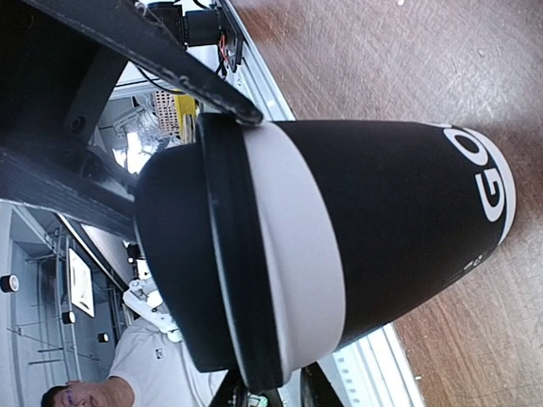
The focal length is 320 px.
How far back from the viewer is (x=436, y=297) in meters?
0.158

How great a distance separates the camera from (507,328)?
11.0 centimetres

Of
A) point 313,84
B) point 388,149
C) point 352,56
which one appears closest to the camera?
point 388,149

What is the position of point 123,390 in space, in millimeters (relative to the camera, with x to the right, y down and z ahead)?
(-464, 589, 815)

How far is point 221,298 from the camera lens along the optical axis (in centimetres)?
6.2

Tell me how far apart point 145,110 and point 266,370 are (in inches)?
42.47

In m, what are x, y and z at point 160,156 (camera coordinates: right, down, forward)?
(-0.026, -0.011, 0.073)

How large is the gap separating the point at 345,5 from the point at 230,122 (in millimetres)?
166

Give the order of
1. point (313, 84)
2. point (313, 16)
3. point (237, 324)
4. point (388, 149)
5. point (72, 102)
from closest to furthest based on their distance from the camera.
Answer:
point (237, 324), point (388, 149), point (72, 102), point (313, 16), point (313, 84)

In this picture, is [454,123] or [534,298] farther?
[454,123]

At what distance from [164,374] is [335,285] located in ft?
3.349

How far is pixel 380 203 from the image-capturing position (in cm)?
7.1

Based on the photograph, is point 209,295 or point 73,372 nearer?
point 209,295

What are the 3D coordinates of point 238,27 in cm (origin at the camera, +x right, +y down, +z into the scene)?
(-4.7, -24.5, 40.0)

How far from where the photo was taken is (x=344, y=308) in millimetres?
67

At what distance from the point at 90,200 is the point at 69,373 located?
4.456m

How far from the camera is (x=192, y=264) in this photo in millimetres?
62

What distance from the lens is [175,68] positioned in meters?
0.061

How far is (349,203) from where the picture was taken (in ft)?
0.226

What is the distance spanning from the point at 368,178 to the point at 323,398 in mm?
55

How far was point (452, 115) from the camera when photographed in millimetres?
127

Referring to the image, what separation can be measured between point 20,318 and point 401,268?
3.999 meters
